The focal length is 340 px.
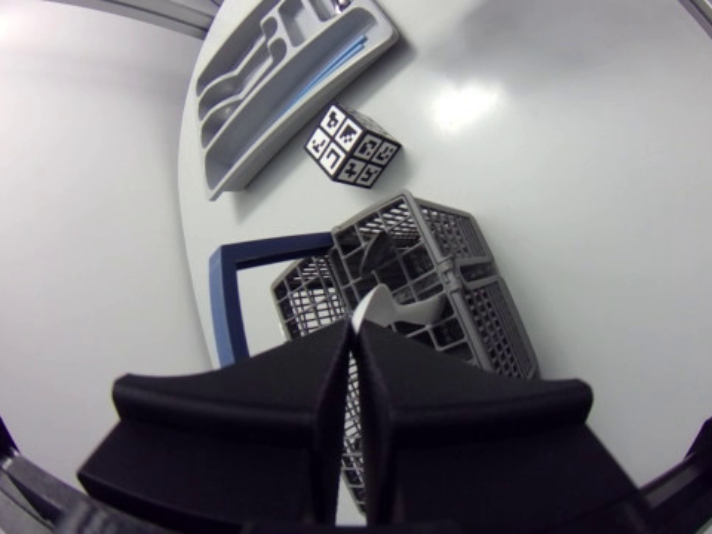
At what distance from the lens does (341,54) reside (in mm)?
364

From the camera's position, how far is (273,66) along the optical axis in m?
0.43

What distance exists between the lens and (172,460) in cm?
3.6

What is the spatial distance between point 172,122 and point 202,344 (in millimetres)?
594

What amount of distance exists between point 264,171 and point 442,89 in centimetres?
28.7

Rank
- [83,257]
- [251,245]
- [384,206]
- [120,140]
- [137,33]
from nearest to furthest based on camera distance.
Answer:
1. [251,245]
2. [384,206]
3. [83,257]
4. [120,140]
5. [137,33]

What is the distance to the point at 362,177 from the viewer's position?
0.33m

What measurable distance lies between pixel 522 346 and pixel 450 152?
0.18 m

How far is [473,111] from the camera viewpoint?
0.903 feet

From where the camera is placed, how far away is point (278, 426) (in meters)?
0.04

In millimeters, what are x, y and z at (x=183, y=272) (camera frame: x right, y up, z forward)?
(-373, -16, 660)

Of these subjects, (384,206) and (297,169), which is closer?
(384,206)

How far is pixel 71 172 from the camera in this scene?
50.6cm

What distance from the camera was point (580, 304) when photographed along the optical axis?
9.02 inches

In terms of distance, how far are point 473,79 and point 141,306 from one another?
2.168 ft

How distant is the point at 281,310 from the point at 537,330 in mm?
216

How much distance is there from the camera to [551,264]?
24.4cm

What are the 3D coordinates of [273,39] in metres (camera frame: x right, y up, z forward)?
(-0.117, 0.319, 0.386)

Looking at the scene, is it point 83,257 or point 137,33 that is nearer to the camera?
point 83,257

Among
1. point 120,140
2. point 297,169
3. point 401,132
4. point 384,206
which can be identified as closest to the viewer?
point 384,206

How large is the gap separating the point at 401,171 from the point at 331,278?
0.515 ft

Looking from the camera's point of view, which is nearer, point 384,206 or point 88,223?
point 384,206

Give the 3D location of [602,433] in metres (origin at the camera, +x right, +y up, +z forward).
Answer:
(0.216, -0.152, 0.209)
